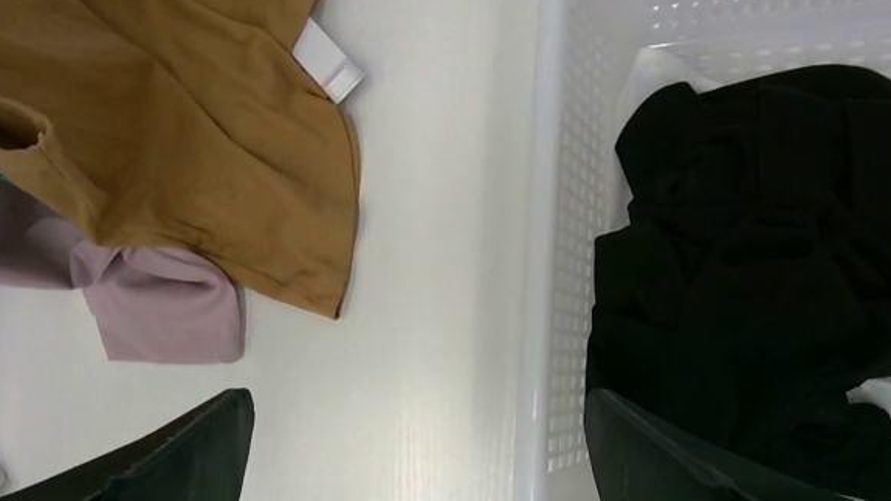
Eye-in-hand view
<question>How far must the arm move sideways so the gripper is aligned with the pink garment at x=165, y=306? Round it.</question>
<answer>Left: 21 centimeters</answer>
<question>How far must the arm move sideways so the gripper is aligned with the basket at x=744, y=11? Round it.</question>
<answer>Right: 19 centimeters</answer>
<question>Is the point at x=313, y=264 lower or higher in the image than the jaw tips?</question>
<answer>Higher</answer>
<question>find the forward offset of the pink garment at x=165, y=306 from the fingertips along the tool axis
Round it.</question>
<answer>24 centimeters</answer>
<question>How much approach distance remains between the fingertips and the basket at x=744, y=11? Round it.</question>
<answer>28 centimeters</answer>
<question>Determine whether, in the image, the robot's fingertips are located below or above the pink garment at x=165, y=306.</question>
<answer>Below</answer>
